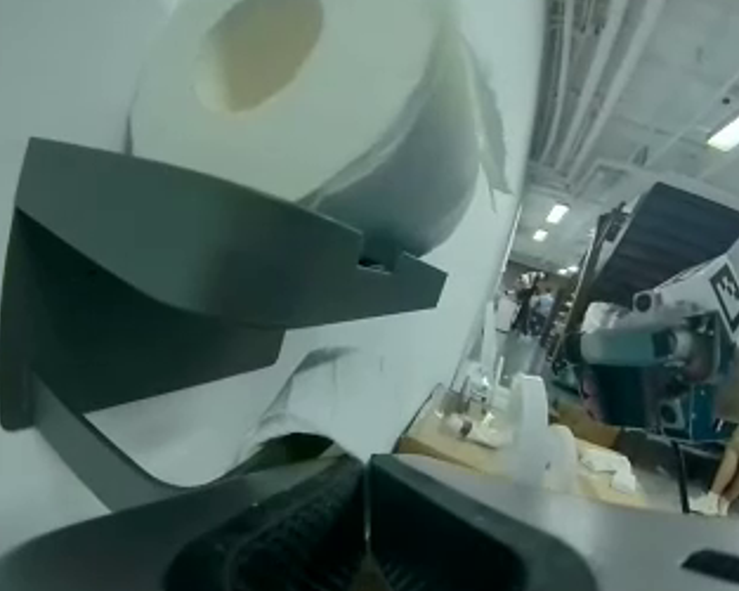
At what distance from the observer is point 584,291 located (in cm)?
405.9

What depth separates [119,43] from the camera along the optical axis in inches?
3.26

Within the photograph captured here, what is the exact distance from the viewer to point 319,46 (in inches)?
2.73

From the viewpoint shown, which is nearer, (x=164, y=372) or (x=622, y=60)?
(x=164, y=372)

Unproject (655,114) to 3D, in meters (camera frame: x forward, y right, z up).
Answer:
(2.071, 2.136, 1.328)

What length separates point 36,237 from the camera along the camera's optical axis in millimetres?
81

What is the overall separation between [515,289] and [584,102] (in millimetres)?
3424

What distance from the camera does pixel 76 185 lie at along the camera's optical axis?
0.228ft

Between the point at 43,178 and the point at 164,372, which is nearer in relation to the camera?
the point at 43,178

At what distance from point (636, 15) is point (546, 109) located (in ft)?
4.154

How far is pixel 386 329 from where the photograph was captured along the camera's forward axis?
1.579 feet

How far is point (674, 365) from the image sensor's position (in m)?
0.249

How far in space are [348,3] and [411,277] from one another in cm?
9.1

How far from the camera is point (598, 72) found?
5.416 feet

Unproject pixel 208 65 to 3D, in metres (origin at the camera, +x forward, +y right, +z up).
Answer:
(0.083, -0.045, 0.064)

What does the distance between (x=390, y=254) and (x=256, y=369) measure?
155 millimetres

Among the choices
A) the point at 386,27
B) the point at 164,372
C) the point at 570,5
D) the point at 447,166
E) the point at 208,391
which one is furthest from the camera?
the point at 570,5
